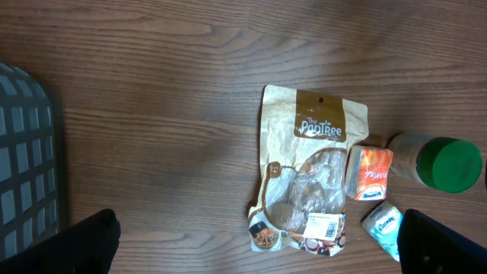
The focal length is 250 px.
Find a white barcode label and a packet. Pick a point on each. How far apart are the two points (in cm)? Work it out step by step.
White barcode label: at (322, 224), depth ~ 33.6 cm
Packet: at (313, 122), depth ~ 32.0 cm
Gap across the image ~ 14.0 cm
Depth gap = 33.6 - 32.0 = 1.6 cm
Straight-line distance = sqrt(gap across the image**2 + depth gap**2) = sqrt(14.0**2 + 1.6**2) = 14.1 cm
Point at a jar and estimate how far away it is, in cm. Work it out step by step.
Location: (435, 160)
Edges: (429, 186), (439, 137)
Span in pixels = sqrt((439 - 429)**2 + (186 - 137)**2) = 50 px
Actual span ~ 6.2 cm
Distance from the camera = focal length * actual span / span in pixels = 250 * 6.2 / 50 = 31.0 cm
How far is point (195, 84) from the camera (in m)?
0.323
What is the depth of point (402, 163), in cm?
33.1
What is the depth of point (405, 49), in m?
0.350
